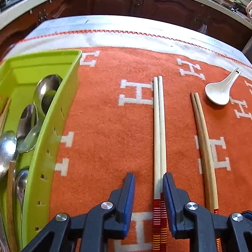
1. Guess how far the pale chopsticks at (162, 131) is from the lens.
approximately 14.9 cm
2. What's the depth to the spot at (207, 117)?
approximately 17.1 cm
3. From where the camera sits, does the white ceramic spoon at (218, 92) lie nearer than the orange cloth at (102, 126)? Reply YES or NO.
NO
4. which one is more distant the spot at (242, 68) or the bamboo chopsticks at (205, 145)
the spot at (242, 68)
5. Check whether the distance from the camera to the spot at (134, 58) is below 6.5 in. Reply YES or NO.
NO
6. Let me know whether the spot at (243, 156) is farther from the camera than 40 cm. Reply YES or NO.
NO
